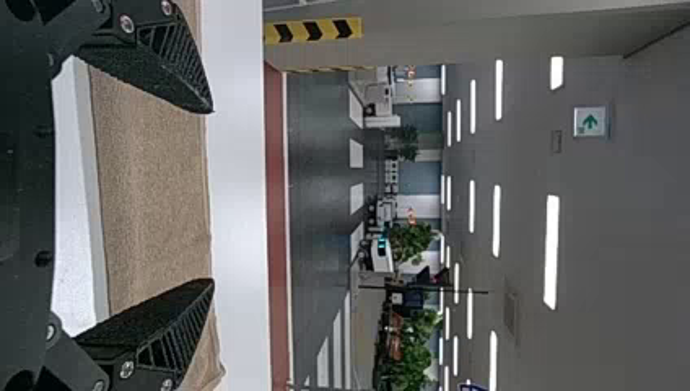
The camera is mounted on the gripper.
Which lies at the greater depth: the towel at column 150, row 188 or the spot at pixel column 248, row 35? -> the spot at pixel column 248, row 35
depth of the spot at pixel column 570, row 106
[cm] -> 350.7 cm
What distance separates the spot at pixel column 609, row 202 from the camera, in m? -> 2.827 m
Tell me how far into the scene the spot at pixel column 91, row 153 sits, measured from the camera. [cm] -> 29.7 cm
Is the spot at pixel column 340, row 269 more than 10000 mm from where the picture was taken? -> nope
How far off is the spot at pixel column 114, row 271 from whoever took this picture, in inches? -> 12.3 in
